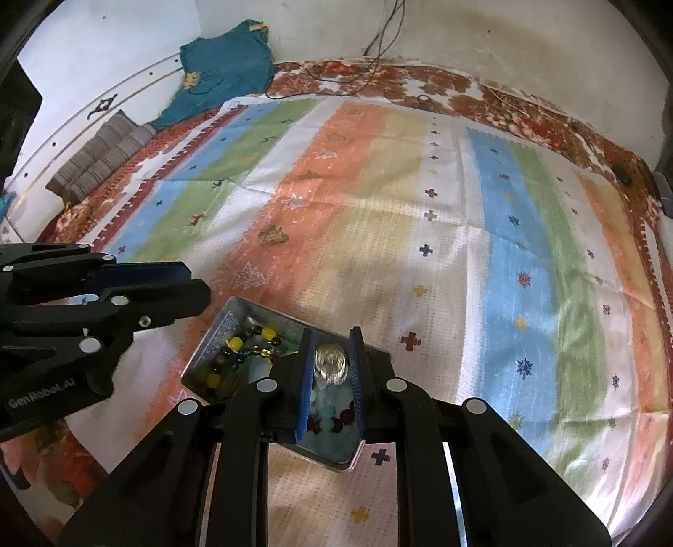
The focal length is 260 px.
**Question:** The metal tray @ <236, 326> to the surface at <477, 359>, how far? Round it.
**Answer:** Straight-line distance, the metal tray @ <236, 326> to the surface at <477, 359>: 9in.

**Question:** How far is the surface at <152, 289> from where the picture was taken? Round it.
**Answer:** Measured from the camera, the surface at <152, 289> is 3in away.

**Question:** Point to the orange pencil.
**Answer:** I can't spot any orange pencil.

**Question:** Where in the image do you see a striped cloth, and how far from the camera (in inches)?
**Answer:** <420, 210>, 13in

